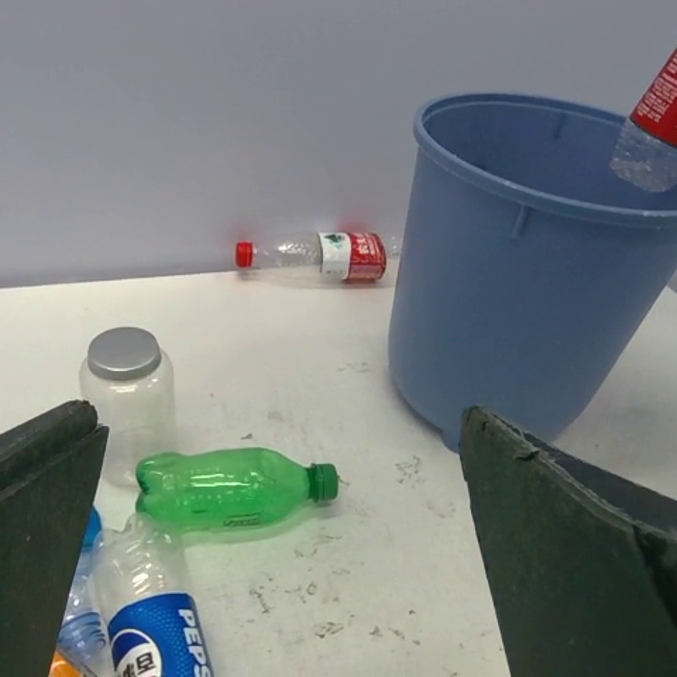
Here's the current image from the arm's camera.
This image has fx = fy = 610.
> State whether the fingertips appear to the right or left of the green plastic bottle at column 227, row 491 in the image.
right
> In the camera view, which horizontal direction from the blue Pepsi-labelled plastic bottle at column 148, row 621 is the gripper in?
right
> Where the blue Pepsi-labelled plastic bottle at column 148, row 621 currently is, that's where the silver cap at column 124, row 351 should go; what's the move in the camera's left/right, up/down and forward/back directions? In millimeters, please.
right by 38, down by 165, back by 84
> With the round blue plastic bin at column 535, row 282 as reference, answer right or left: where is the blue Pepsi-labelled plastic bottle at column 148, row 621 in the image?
left
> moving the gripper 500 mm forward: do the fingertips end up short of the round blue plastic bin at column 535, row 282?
no
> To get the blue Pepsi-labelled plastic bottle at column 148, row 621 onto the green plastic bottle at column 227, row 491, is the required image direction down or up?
up
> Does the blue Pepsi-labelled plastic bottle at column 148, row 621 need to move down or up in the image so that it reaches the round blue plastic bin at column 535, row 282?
up
